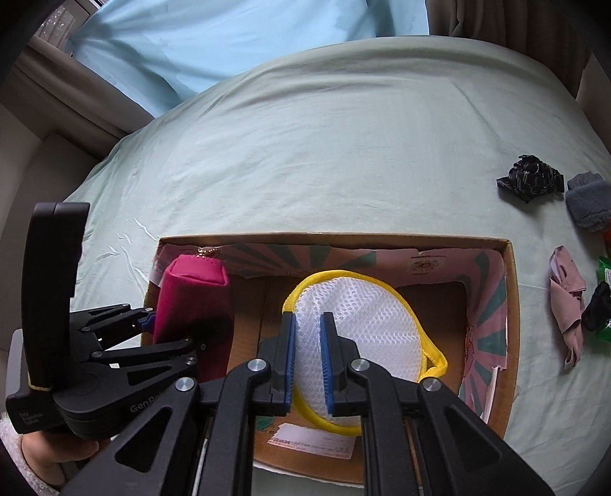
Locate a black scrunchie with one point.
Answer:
(530,179)

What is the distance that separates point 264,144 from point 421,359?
358 millimetres

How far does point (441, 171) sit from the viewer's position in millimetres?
232

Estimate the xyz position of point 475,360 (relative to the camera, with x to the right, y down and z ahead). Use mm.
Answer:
(137, 81, 139)

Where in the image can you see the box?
(512, 305)

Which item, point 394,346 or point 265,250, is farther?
point 265,250

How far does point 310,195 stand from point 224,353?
0.680ft

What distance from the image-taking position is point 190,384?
6.4cm

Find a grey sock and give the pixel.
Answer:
(588,206)

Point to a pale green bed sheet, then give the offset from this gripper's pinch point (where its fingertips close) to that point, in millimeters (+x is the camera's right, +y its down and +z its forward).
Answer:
[305,152], offset (0, -189, 177)

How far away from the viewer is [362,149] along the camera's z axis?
278 millimetres

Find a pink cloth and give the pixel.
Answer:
(566, 305)

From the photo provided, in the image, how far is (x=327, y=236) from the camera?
0.504 ft

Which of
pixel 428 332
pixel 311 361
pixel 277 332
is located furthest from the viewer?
pixel 277 332

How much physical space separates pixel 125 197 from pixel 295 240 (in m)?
0.620

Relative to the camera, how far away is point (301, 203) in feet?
0.921

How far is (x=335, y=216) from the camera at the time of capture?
10.27 inches

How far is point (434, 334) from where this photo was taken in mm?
183

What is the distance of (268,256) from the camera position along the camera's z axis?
0.644 ft

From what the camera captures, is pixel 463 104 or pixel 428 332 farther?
pixel 463 104

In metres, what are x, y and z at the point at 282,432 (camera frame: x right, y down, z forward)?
(-0.019, 0.140, 0.152)

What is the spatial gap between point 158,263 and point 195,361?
0.145m
